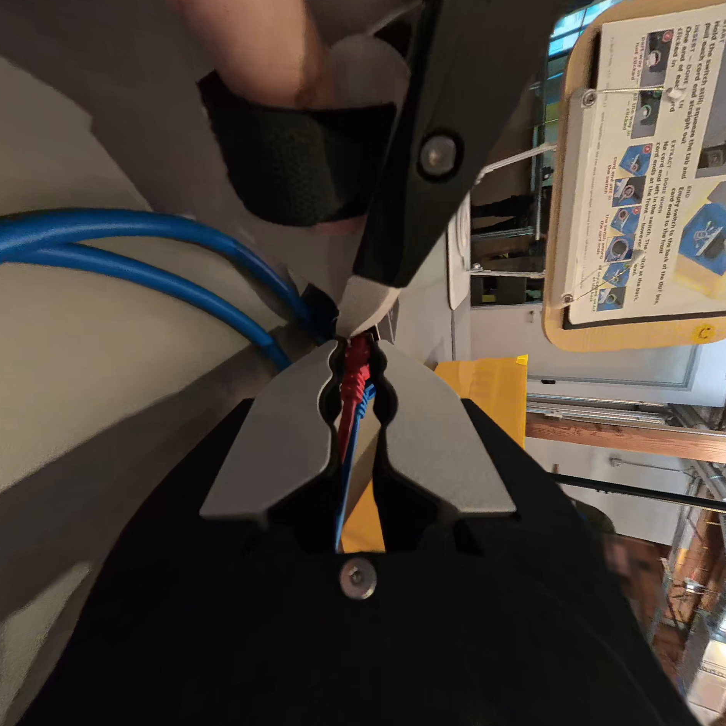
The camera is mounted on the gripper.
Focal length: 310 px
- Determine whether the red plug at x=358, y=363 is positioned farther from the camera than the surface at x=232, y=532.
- yes
